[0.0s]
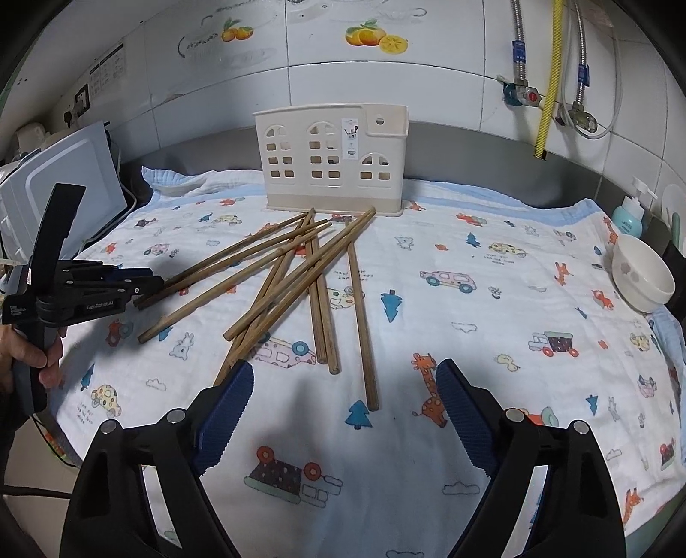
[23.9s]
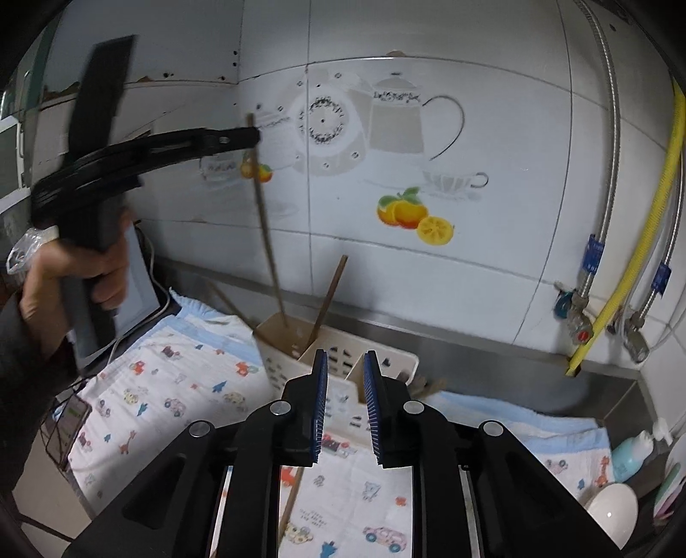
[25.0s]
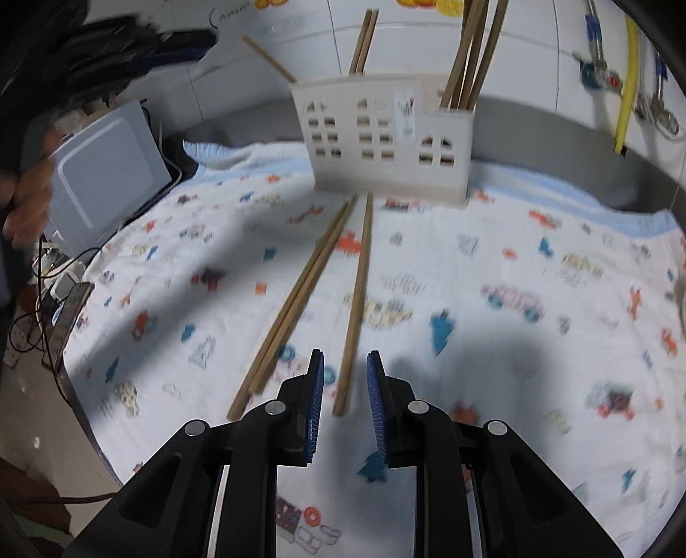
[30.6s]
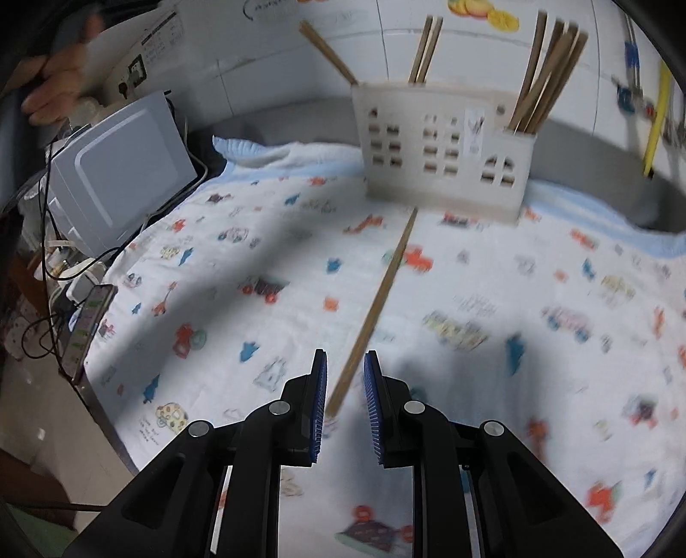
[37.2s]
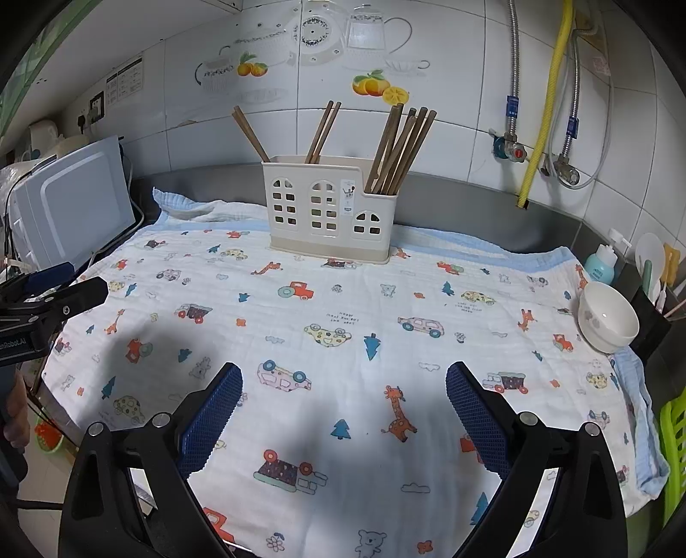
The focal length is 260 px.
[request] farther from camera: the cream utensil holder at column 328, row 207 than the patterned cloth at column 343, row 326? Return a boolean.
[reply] true
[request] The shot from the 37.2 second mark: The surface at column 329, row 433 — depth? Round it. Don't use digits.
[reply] nineteen centimetres
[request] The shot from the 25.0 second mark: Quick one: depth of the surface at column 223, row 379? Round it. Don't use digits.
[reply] seventeen centimetres
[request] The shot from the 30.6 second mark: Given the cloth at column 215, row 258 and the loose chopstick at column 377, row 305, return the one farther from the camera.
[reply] the cloth
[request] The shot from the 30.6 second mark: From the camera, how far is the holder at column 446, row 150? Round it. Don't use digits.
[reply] twenty-two centimetres
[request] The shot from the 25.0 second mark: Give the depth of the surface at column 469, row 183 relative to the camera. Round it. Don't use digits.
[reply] twenty-nine centimetres
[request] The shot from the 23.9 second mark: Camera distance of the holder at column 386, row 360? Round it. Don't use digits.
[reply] thirty centimetres
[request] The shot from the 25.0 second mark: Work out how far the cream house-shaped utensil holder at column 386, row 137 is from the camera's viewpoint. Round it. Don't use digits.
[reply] twenty-three centimetres
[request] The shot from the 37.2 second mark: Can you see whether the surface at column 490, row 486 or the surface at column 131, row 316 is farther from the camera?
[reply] the surface at column 131, row 316
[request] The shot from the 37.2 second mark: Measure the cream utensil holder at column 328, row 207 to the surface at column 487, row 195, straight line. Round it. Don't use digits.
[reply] thirty-one centimetres
